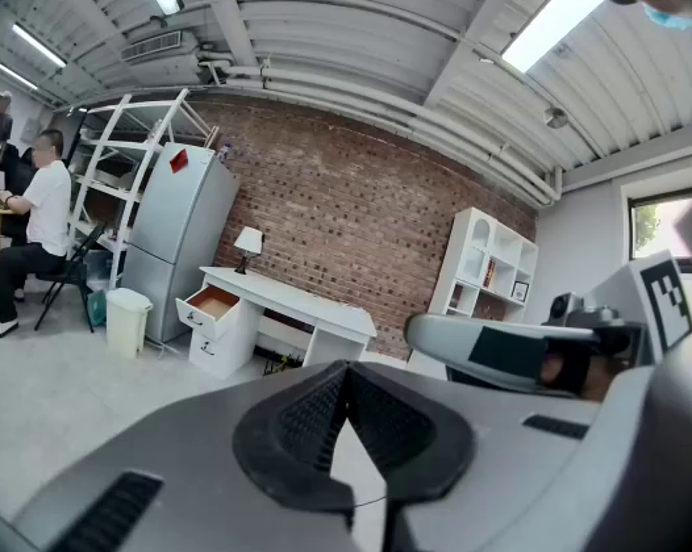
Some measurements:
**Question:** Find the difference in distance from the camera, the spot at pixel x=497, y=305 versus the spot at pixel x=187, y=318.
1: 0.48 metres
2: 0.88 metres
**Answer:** 2

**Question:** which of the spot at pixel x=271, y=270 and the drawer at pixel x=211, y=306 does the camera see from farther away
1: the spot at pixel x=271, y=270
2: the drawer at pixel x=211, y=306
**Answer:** 1

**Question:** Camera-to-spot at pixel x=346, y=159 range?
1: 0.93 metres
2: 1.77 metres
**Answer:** 2

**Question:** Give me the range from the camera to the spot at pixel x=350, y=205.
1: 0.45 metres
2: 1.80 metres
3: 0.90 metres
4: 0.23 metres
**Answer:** 2

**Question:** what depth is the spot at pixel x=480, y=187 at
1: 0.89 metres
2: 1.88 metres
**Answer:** 2

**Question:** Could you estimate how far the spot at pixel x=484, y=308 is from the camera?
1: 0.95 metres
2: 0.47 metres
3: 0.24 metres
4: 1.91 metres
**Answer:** 4

